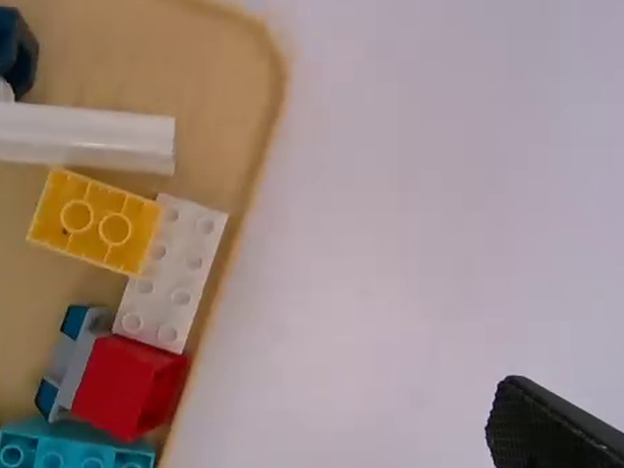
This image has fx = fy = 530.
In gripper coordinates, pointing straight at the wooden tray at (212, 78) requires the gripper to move up.
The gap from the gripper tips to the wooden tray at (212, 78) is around 17.7 cm.
